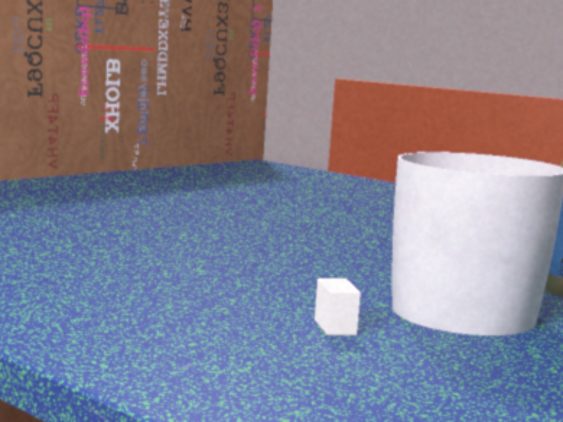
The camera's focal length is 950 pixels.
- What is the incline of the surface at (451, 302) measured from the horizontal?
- 85°
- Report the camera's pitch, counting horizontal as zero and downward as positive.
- 10°
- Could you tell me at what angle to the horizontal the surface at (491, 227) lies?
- 88°
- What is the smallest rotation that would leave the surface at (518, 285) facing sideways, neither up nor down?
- 4°
